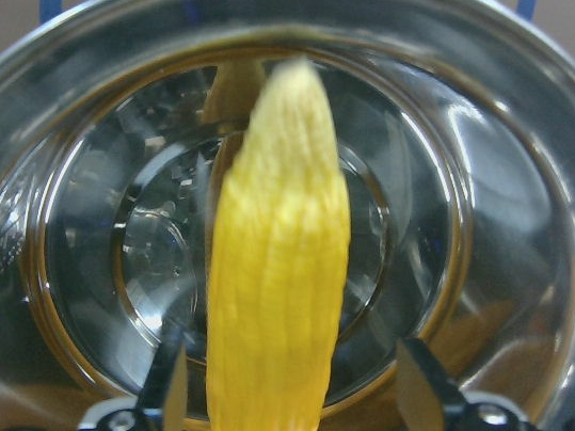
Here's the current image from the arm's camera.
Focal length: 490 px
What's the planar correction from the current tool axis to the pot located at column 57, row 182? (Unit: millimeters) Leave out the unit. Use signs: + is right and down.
-92, -54

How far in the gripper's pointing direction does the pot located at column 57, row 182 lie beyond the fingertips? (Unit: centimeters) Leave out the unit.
5.0

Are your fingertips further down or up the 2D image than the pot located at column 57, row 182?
down

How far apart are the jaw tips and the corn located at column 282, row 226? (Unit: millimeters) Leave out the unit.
44

